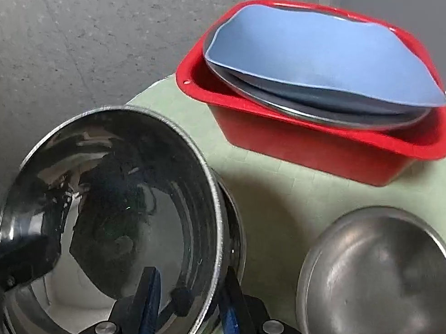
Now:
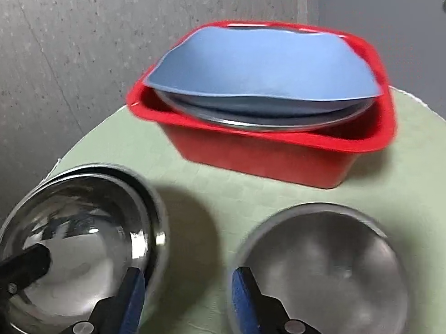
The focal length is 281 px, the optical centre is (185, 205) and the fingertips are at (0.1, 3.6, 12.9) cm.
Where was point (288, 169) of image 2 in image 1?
[342, 165]
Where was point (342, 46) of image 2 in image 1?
[396, 41]
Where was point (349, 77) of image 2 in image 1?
[412, 79]
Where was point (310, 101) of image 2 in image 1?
[381, 101]
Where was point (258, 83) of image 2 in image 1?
[318, 72]
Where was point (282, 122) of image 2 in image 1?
[347, 118]
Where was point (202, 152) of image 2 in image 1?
[251, 138]
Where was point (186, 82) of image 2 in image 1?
[244, 63]
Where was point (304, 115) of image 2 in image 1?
[371, 114]
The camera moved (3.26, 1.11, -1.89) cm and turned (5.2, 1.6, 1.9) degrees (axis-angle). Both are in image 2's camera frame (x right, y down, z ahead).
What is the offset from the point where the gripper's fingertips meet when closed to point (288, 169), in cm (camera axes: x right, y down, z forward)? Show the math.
Match in image 1: (342, 165)
Lens distortion: too large to triangulate
Depth ≈ 22.0 cm
Right of the camera ≈ 8.5 cm
Down from the camera ≈ -3.0 cm
Offset = (right, down, depth) - fingertips = (8.5, -3.0, 22.0) - (0.1, 3.6, 12.9) = (8.4, -6.6, 9.1) cm
Between the fingers? no
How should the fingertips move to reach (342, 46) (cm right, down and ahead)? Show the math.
Match in image 1: (396, 41)
Lens distortion: too large to triangulate
Depth ≈ 21.8 cm
Right of the camera ≈ 16.0 cm
Down from the camera ≈ -16.1 cm
Offset = (right, down, depth) - fingertips = (16.0, -16.1, 21.8) - (0.1, 3.6, 12.9) = (15.9, -19.7, 8.9) cm
Between the fingers? no
